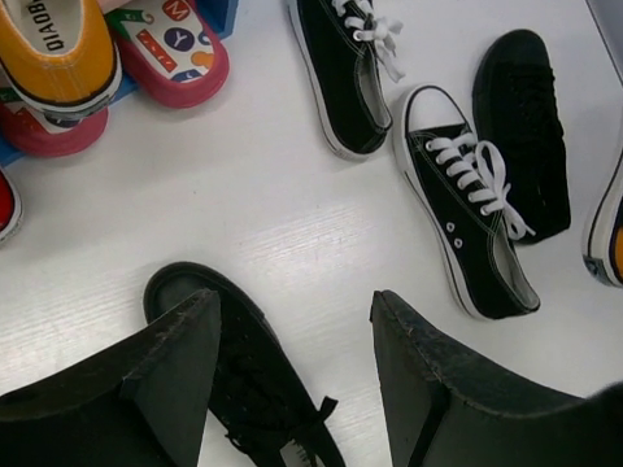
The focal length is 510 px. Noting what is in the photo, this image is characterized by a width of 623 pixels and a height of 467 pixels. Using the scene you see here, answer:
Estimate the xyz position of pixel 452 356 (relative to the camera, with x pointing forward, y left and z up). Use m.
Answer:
(0.092, -0.026, -0.022)

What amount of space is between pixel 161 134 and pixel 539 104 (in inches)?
15.27

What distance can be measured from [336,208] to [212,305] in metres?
0.384

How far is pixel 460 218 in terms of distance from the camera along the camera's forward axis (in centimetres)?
49.1

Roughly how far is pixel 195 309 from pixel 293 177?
15.41 inches

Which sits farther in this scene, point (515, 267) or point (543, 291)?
point (543, 291)

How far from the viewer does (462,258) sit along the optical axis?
0.497 m

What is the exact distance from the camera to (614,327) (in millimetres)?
567

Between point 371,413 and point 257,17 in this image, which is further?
point 257,17

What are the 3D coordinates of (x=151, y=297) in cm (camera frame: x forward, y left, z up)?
(41.3, 13.0, -5.2)

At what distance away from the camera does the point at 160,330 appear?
0.108 m

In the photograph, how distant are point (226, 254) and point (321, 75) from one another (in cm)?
20.0

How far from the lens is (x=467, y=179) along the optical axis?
0.476 meters

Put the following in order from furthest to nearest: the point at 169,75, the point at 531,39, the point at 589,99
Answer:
the point at 589,99, the point at 531,39, the point at 169,75

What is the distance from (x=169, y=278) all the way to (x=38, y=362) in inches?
5.12

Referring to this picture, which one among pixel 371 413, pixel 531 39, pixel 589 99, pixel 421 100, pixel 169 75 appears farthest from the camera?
pixel 589 99

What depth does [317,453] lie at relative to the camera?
404mm

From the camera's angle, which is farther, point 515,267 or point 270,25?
point 270,25

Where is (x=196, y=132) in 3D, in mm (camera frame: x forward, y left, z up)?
(492, 111, 97)

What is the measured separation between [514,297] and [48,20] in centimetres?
42.6

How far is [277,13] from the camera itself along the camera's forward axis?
1.773 ft

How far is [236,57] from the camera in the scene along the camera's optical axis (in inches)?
20.42

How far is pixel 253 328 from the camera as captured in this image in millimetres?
432
